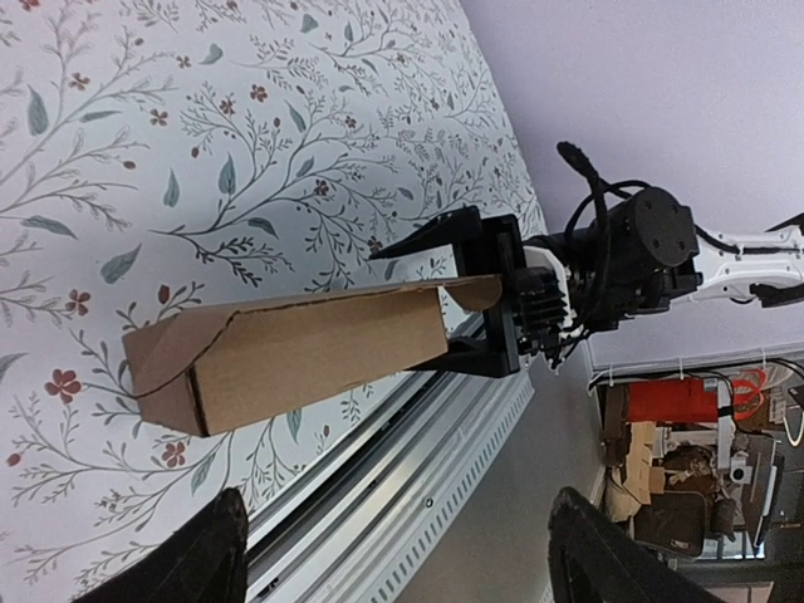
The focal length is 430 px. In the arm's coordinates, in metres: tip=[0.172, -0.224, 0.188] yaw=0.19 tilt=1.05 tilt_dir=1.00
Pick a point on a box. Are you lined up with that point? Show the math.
Box: at (216, 369)
Where the gripper would land, going straight down: (149, 437)
Offset right in the picture: about 0.000 m
Offset up in the picture: about 0.039 m
Picture right, in the arm's axes = (cos(yaw), sin(yaw)) = (cos(0.19), sin(0.19)) = (0.982, 0.189)
Picture up, in the arm's axes = (-sin(yaw), cos(yaw)) = (-0.189, 0.982)
Move = offset right * picture right + offset up * picture up = 0.000 * (0.982, 0.189) + 0.039 * (-0.189, 0.982) = (-0.007, 0.038) m
Goal = tip + move = (0.172, -0.224) + (-0.007, 0.038) = (0.165, -0.186) m
Distance to move = sqrt((-0.007)^2 + 0.038^2) = 0.039 m
Lined up (within 0.02 m)? 0.039 >= 0.02, so no
